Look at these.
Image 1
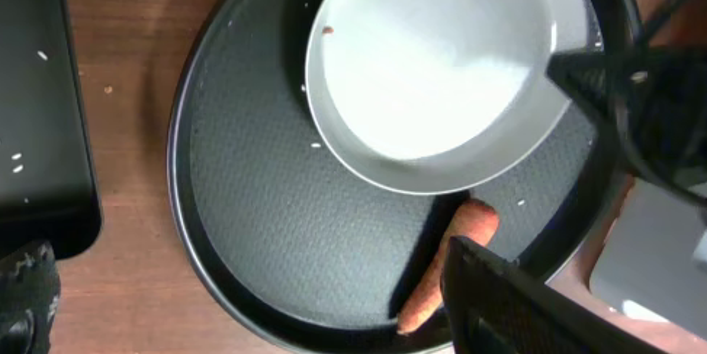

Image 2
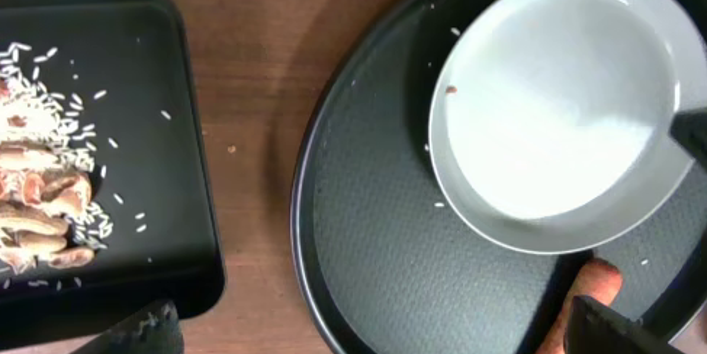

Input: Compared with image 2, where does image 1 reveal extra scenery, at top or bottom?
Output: Bottom.
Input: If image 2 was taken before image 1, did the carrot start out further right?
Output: Yes.
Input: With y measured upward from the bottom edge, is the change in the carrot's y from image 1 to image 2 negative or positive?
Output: Negative.
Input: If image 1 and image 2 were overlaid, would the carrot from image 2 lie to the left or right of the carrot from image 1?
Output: Right.
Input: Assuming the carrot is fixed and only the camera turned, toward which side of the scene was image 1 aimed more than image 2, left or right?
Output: Right.
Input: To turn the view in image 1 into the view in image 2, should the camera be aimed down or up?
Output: Up.
